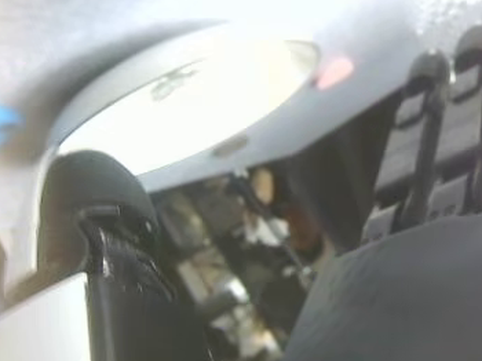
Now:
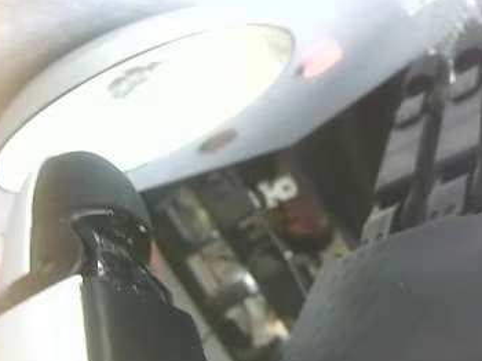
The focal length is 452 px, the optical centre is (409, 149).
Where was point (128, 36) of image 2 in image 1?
[181, 45]
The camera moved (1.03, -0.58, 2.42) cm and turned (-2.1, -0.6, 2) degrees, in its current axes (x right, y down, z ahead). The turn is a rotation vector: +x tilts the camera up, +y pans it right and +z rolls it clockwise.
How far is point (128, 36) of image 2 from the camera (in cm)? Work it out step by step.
Match in image 1: (181, 45)
Lens distortion: small
Corrected for the turn = (181, 45) rotated by (2.1, 0.6, -2) degrees = (181, 36)
Shift in x = 181 − 128 = 53 px
Pixels from centre = 181 − 409 = -228 px
Depth = (focal length × move right − pixels from centre × move ahead) / shift = (452 × 1.03 − (-228) × 2.42) / 53 = (465.56 − (-551.76)) / 53 = 1017.32 / 53 = 19.2 cm
